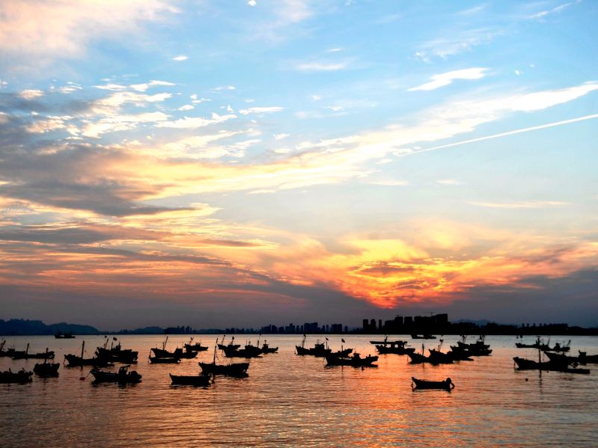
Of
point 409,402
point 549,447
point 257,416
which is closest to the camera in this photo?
point 549,447

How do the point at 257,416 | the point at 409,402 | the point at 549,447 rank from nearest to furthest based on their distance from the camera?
1. the point at 549,447
2. the point at 257,416
3. the point at 409,402

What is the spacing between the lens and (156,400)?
7072cm

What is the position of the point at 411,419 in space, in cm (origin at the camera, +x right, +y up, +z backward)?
(1148, -2013, -5802)

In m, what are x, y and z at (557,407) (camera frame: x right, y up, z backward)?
(30.05, -21.44, -66.12)

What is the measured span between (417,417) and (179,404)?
28.0 m

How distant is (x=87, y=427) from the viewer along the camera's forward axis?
175ft

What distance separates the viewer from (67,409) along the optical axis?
2527 inches

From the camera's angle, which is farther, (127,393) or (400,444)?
(127,393)

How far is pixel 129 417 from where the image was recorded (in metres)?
58.0

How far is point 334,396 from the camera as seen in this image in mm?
76393

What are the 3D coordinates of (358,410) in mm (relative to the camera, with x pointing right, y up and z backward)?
(6774, -21181, -64118)

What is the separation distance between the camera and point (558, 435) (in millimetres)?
50453

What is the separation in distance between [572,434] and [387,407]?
20767mm

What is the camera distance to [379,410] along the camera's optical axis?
6441cm

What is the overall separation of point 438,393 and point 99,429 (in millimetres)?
47252

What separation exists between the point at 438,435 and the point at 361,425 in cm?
764

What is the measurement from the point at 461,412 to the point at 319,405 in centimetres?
1604

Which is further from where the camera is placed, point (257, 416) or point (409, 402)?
point (409, 402)

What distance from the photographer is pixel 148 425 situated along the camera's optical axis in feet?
177

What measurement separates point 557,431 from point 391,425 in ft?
49.6

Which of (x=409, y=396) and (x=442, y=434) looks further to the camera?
(x=409, y=396)

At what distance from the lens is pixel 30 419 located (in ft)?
188
